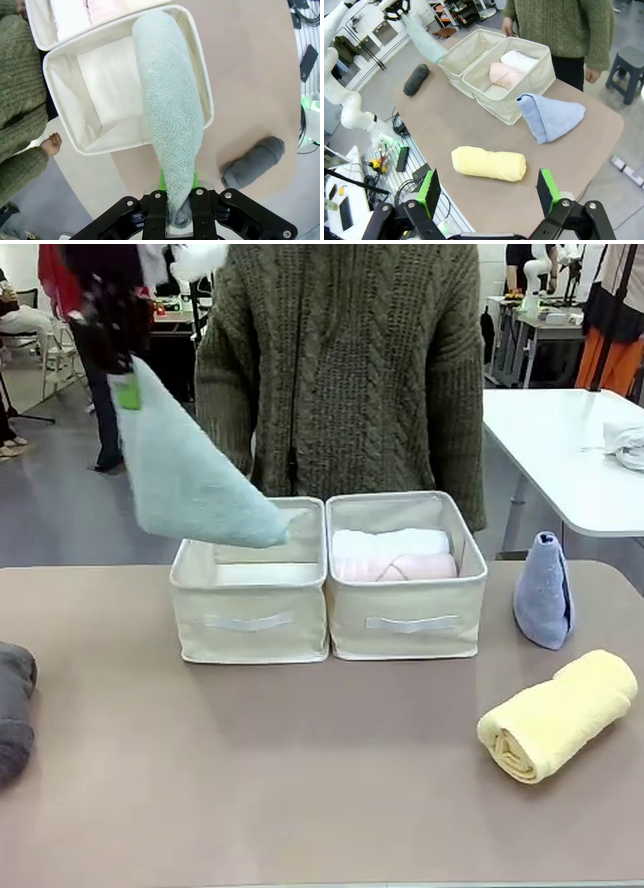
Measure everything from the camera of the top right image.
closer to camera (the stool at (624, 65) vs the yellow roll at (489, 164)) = yellow roll
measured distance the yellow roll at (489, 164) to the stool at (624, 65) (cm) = 145
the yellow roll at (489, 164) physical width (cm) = 8
